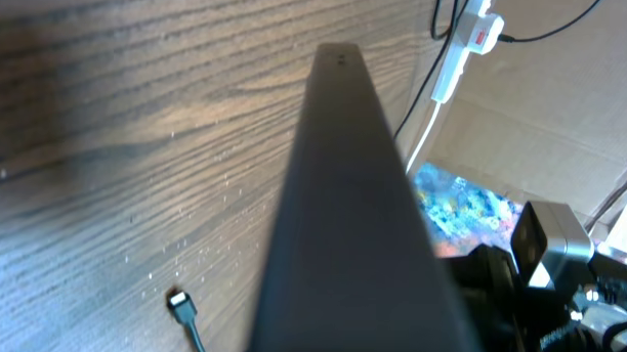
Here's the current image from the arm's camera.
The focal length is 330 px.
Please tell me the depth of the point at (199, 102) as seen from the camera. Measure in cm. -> 13.8
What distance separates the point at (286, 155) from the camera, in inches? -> 8.9
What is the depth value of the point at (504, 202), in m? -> 0.953
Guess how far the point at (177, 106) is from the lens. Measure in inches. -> 5.1
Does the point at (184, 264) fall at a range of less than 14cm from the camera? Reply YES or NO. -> NO.
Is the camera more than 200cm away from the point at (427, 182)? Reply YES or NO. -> NO.
